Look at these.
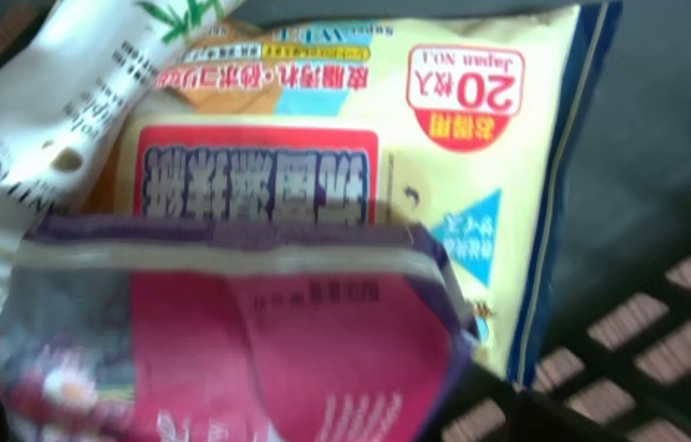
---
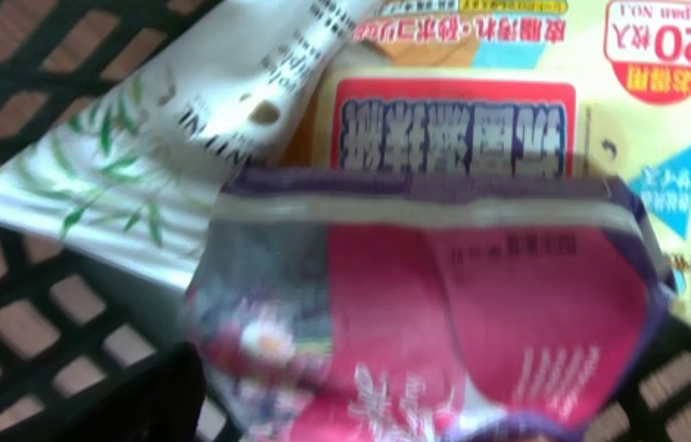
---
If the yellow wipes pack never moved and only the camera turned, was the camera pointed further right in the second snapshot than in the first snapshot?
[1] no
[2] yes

[1]

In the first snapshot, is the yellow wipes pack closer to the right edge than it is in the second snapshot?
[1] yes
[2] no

[2]

